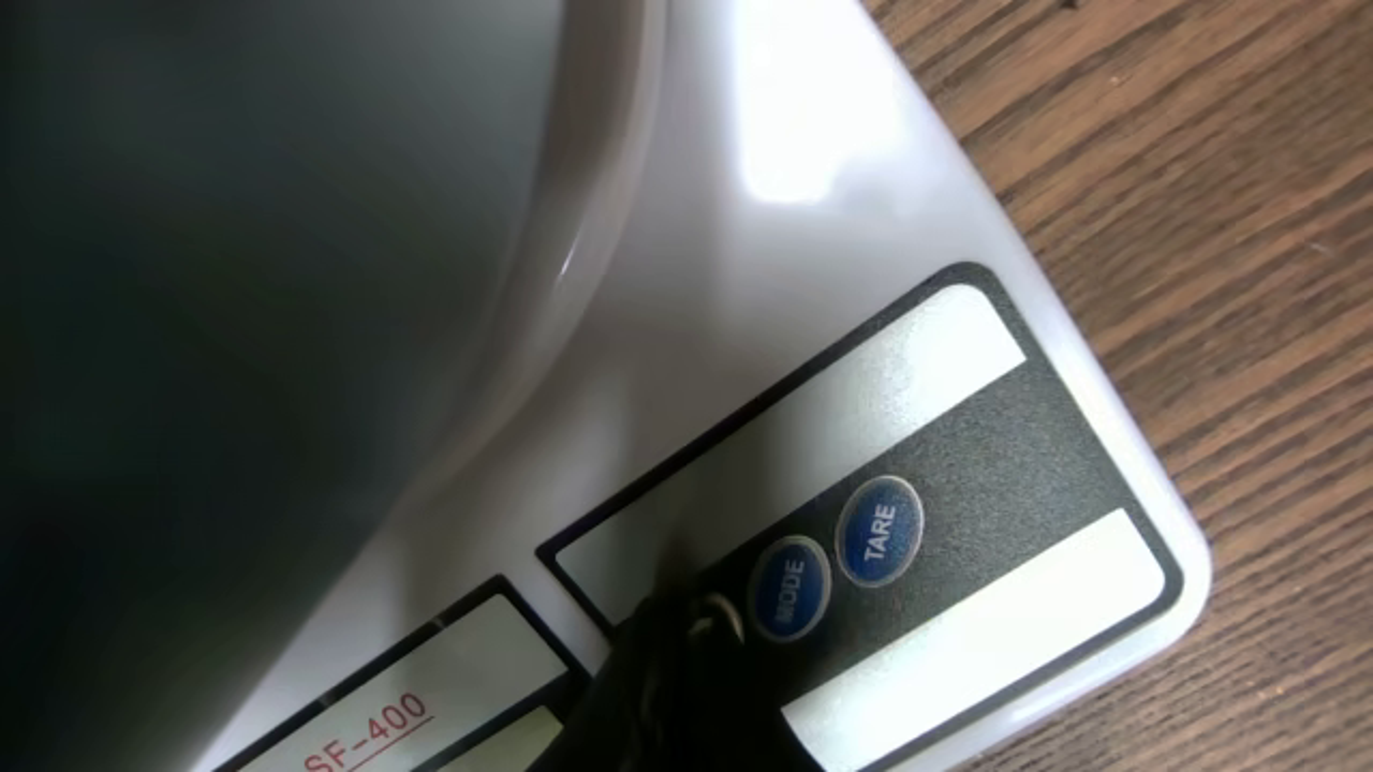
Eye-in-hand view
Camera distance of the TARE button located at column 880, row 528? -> 9.1 cm
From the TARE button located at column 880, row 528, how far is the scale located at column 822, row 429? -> 1.6 cm
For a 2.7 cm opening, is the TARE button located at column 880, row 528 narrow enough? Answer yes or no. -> Yes
